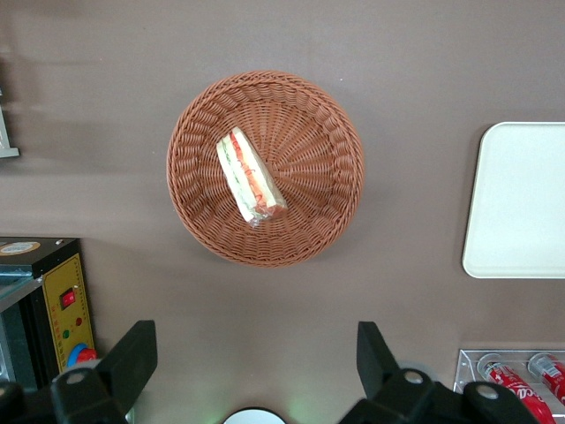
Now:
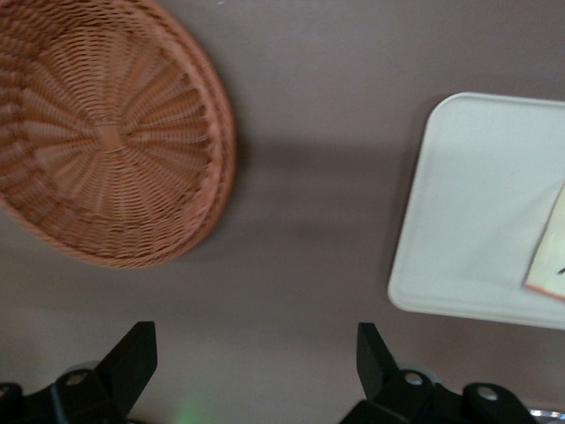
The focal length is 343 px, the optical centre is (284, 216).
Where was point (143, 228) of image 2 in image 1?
[283, 238]
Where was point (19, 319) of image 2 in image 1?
[169, 327]
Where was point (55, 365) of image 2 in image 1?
[194, 365]
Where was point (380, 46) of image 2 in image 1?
[447, 98]
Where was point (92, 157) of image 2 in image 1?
hidden
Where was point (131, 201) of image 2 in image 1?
[274, 219]
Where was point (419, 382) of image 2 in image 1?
on the gripper
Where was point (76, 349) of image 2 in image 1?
[214, 348]
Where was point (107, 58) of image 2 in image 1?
[265, 120]
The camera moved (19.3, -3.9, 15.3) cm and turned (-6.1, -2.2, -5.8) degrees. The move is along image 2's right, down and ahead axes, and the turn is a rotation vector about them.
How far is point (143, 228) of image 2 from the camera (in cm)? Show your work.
Match in image 1: (283, 238)
Lens distortion: small
Corrected for the turn = (283, 238) rotated by (6.1, 2.2, 5.8) degrees = (296, 202)
Shift in x = 296 - 143 = 153 px
Pixels from centre = 296 - 284 = 12 px
Depth = (focal length * move right - pixels from centre * move ahead) / shift = (343 * 19.3 - 12 * 15.3) / 153 = (6619.9 - 183.6) / 153 = 6436.3 / 153 = 42.1 cm
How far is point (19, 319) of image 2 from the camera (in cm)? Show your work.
Match in image 1: (169, 327)
Lens distortion: small
Corrected for the turn = (169, 327) rotated by (6.1, 2.2, 5.8) degrees = (178, 276)
Shift in x = 178 - 19 = 159 px
Pixels from centre = 178 - 284 = -106 px
Depth = (focal length * move right - pixels from centre * move ahead) / shift = (343 * 19.3 - (-106) * 15.3) / 159 = (6619.9 - (-1621.8)) / 159 = 8241.7 / 159 = 51.8 cm
